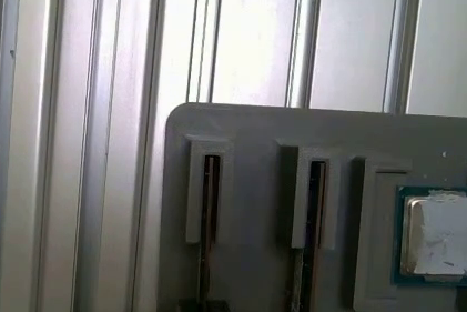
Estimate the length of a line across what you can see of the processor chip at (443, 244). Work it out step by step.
Physical size: about 3.5 cm
Edges: (443, 283), (445, 189)
Size in the image = sqrt((445 - 443)^2 + (283 - 189)^2) = 94 px
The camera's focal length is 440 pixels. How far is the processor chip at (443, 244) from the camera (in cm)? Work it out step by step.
Distance from the camera = focal length * physical size / size in the image = 440 * 3.5 / 94 = 16.4 cm
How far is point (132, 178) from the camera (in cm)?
17.5
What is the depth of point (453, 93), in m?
0.17
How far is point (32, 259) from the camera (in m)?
0.18
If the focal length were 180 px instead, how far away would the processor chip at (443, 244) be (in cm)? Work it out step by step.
Distance from the camera = focal length * physical size / size in the image = 180 * 3.5 / 94 = 6.7 cm
